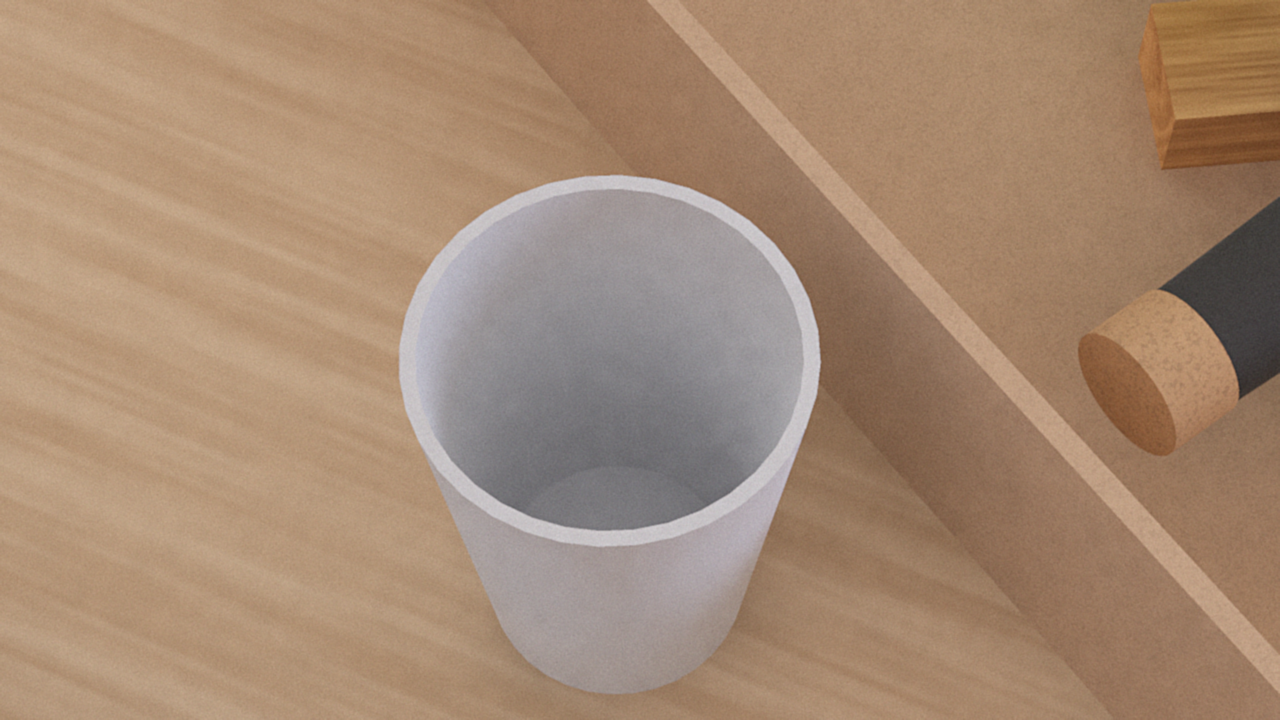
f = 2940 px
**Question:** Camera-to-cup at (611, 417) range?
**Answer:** Depth: 62.3 cm.

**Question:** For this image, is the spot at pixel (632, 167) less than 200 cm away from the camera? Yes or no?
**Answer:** yes

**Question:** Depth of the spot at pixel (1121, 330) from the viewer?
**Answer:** Looks like 59.7 cm.

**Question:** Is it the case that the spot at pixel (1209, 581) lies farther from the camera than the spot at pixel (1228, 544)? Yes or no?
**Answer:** no

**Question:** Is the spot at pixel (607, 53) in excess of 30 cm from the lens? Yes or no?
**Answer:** yes

